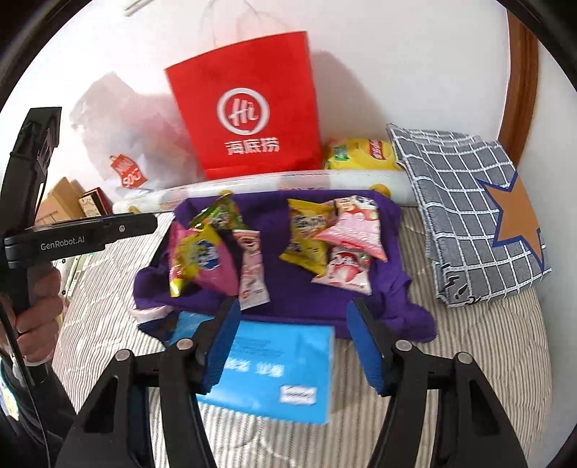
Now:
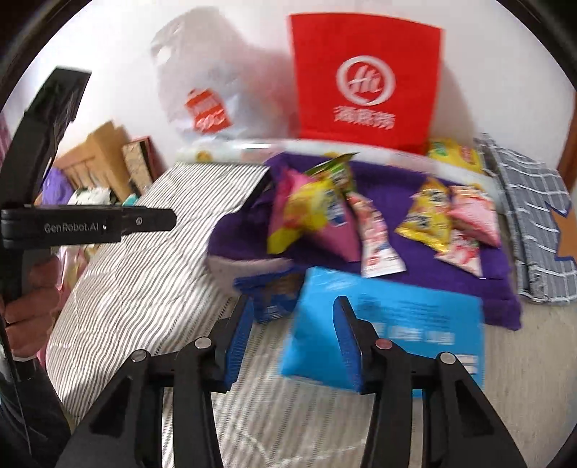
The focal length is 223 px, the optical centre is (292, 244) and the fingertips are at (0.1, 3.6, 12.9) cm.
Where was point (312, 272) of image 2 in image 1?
[179, 316]
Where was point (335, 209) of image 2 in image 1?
[208, 254]
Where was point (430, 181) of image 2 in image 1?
[293, 208]
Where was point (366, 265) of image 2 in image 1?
[241, 298]
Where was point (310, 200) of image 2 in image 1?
[185, 253]
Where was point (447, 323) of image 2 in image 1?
[277, 356]
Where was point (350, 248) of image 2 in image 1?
[227, 285]
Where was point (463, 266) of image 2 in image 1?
[346, 284]
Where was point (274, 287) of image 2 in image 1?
[165, 327]
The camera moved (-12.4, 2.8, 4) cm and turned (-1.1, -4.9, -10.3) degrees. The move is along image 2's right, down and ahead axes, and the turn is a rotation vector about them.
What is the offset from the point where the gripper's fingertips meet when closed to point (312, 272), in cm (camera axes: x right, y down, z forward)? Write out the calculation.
In image 1: (179, 316)
Lens distortion: too large to triangulate
Estimated depth: about 16.9 cm
Right of the camera = (x - centre x) * depth / focal length = (312 - 292) * 16.9 / 223 = 1.5 cm
Down from the camera = (y - centre y) * depth / focal length = (272 - 244) * 16.9 / 223 = 2.1 cm
From the fingertips = (right, down, depth) - fingertips = (1.5, 2.1, 16.9) - (0.1, 3.6, 12.9) = (1.4, -1.5, 4.0) cm
Would the fingertips close on that exact spot? no
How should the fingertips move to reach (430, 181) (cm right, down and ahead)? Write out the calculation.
In image 1: (293, 208)
Lens distortion: too large to triangulate
Estimated depth: about 20.8 cm
Right of the camera: about 15.4 cm
Down from the camera: about -7.0 cm
From the fingertips = (right, down, depth) - fingertips = (15.4, -7.0, 20.8) - (0.1, 3.6, 12.9) = (15.3, -10.6, 7.9) cm
Would the fingertips close on that exact spot? no
